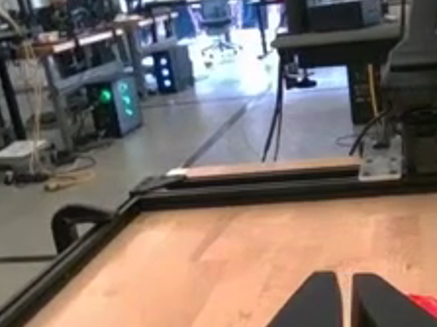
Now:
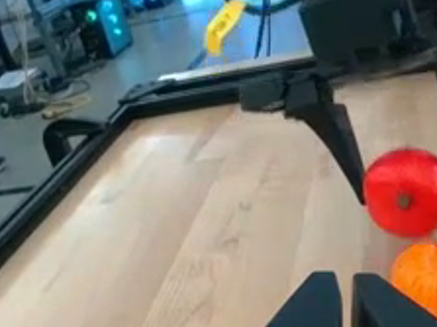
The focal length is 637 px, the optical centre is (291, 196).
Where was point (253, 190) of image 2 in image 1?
[255, 298]
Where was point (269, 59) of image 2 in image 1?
[278, 163]
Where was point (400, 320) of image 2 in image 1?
on the gripper
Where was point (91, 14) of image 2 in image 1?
[105, 94]
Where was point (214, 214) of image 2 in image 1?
[215, 319]
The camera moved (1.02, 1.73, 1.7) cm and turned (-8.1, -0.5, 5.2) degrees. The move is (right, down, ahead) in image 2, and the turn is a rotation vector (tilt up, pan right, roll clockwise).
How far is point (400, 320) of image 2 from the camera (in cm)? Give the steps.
Same point in image 1: it moves with the camera, so can't triangulate
Depth by eye: about 8.6 cm
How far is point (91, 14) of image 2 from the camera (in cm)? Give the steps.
Same point in image 1: (105, 94)
Lens distortion: small
Corrected for the turn = (105, 94) rotated by (8.1, 0.5, -5.2) degrees = (92, 17)
Shift in y = 17 - 14 = 3 px, too small to triangulate
Depth by eye: about 440.5 cm
